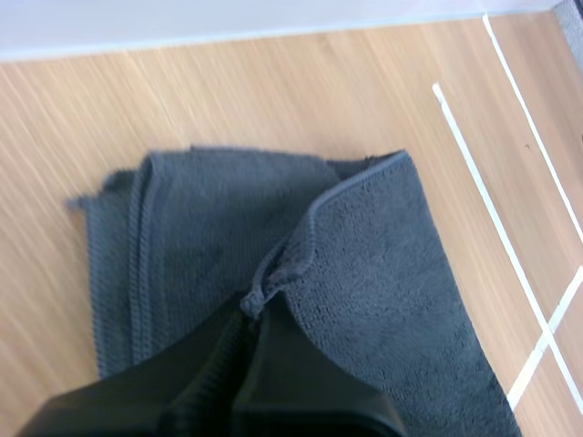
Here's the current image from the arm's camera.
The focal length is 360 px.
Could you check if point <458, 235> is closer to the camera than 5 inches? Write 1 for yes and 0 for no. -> 0
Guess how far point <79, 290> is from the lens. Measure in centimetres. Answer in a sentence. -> Point <79, 290> is at a depth of 12.5 centimetres.
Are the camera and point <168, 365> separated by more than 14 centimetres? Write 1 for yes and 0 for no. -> 0
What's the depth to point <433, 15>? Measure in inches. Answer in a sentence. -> From the viewpoint of this photo, point <433, 15> is 12.4 inches away.
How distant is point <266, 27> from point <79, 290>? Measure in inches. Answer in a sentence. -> Measured in 3D, the distance from point <79, 290> to point <266, 27> is 6.5 inches.
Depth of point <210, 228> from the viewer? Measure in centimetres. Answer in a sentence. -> Point <210, 228> appears at a camera distance of 14.9 centimetres.
